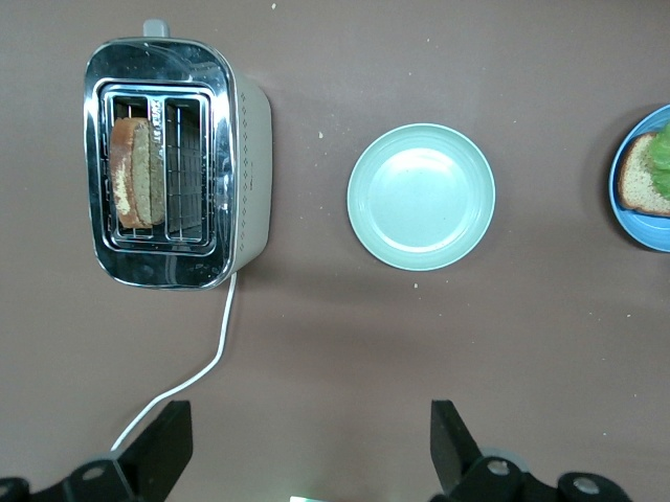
- Right or left: which way to slide the gripper toward the mint-green plate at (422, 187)?
- right
- Could you estimate how far the toaster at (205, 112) is from the fingertips of the gripper, in centimetres? Round it.
- about 32 cm
- how far do I still have to push forward to be even with the mint-green plate
(in centimetres) Round it.
- about 41 cm
